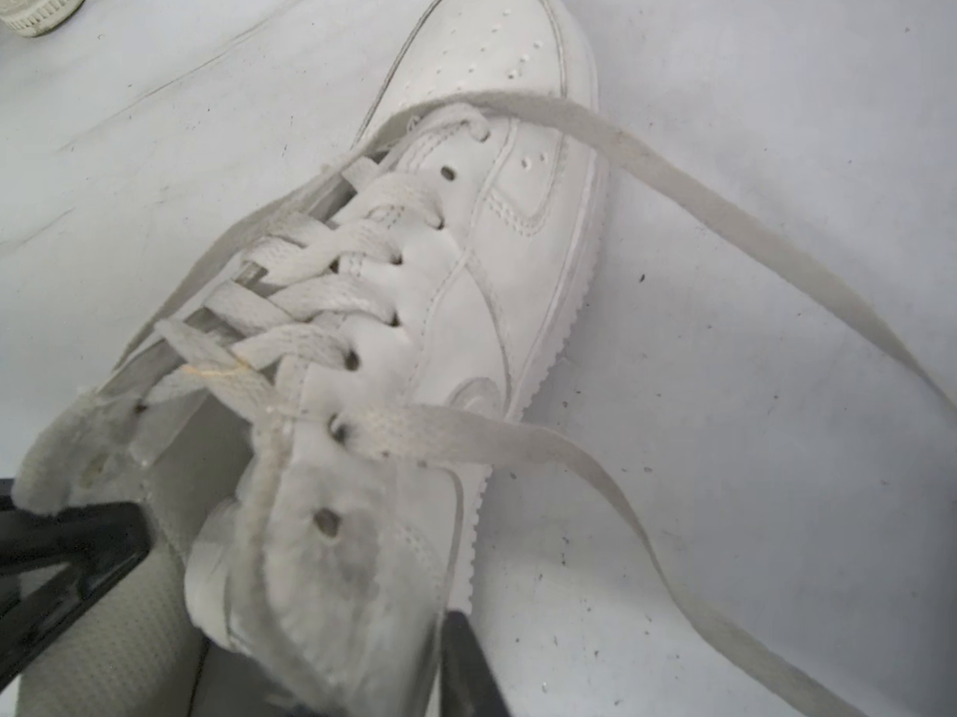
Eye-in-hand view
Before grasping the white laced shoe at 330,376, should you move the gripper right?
No
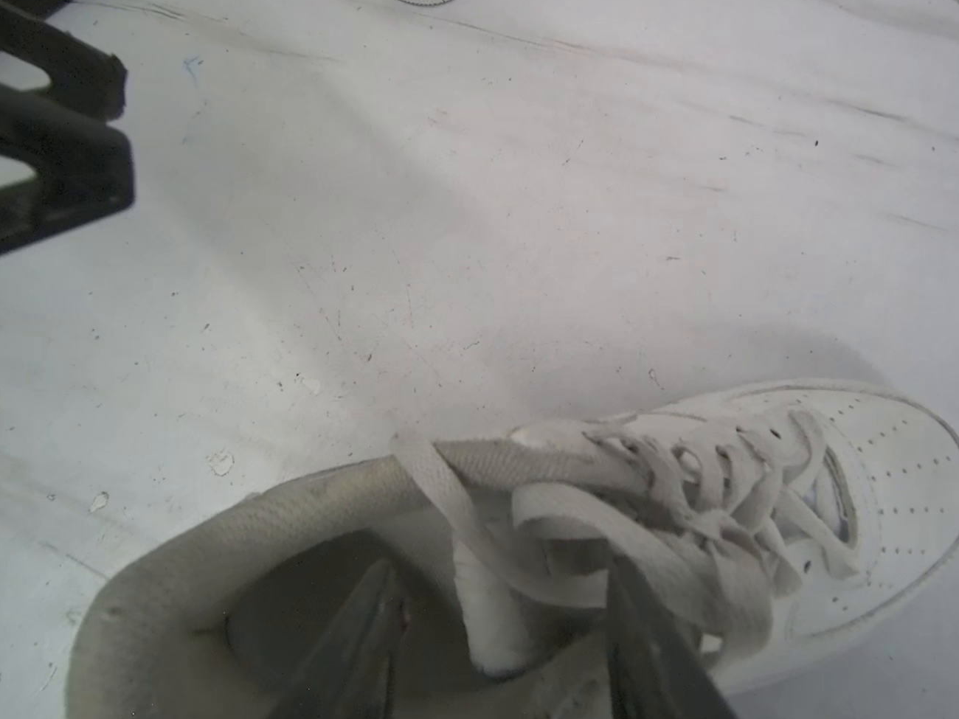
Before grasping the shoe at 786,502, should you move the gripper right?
Yes
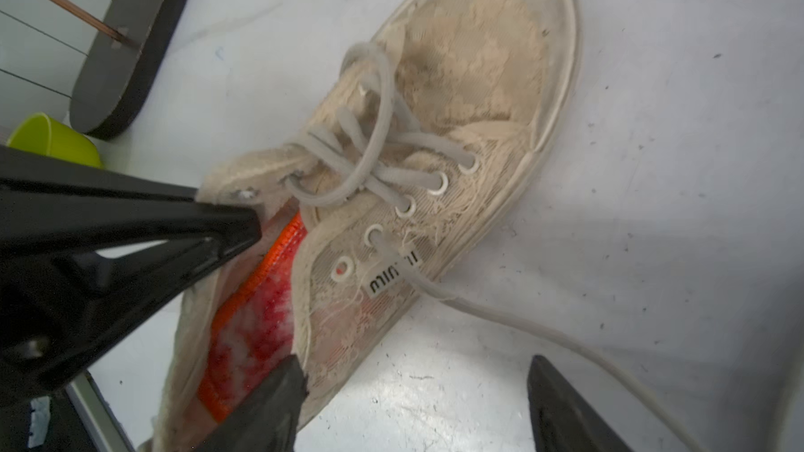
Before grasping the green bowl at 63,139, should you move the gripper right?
No
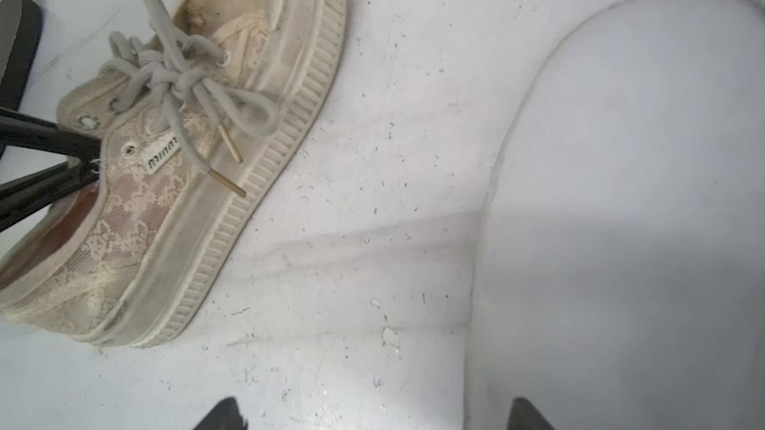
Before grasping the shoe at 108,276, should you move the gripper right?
No
